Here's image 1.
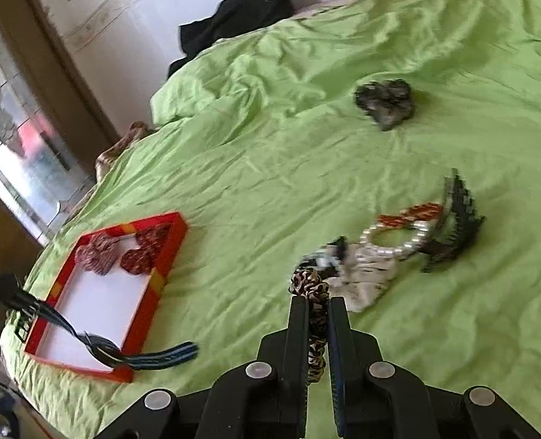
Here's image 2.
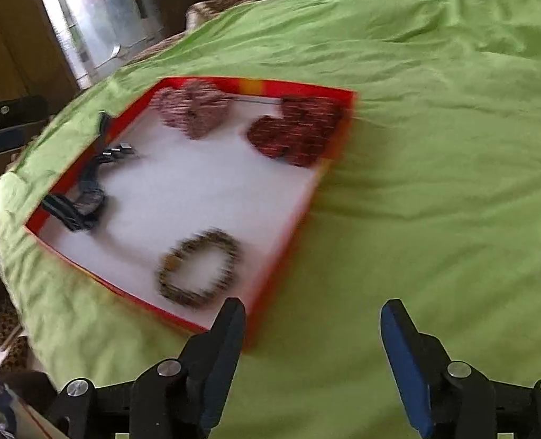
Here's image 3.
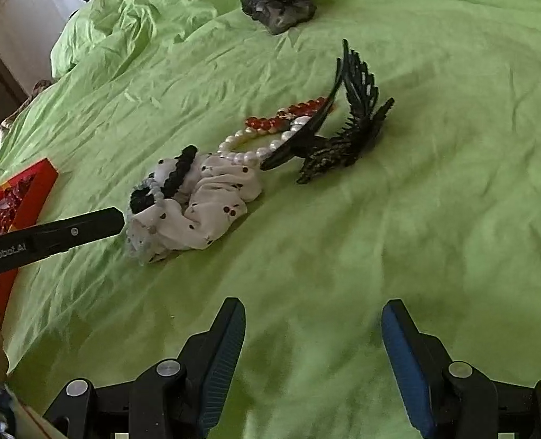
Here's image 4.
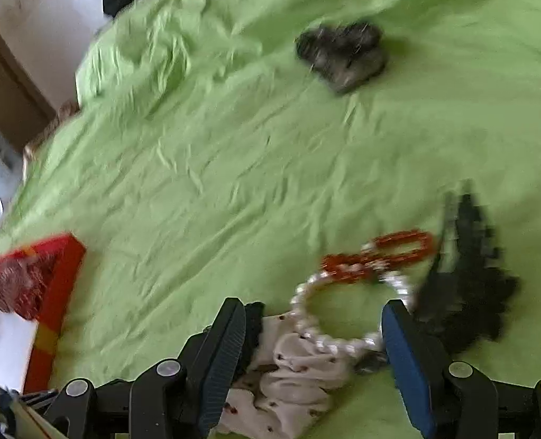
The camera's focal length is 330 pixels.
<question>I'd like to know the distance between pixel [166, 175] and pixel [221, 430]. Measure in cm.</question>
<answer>27.2 cm.</answer>
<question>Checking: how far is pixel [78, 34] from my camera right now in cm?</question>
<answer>84.1 cm.</answer>
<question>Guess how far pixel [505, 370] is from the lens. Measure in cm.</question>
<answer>11.3 cm.</answer>
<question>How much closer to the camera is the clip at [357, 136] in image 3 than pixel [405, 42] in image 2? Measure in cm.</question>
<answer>24.6 cm.</answer>
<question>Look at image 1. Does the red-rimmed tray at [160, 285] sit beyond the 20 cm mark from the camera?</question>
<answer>Yes.</answer>
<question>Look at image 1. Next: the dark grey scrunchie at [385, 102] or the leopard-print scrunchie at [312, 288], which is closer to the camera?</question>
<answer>The leopard-print scrunchie.</answer>
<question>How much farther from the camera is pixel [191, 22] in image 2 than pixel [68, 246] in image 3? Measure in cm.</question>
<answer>45.5 cm.</answer>
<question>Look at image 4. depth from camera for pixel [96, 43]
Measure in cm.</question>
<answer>54.9 cm.</answer>
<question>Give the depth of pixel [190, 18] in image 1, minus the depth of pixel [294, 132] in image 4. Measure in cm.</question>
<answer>61.7 cm.</answer>
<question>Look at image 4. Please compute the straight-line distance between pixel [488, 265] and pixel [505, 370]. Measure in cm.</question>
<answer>5.5 cm.</answer>
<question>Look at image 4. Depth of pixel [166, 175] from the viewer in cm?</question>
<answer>35.0 cm.</answer>
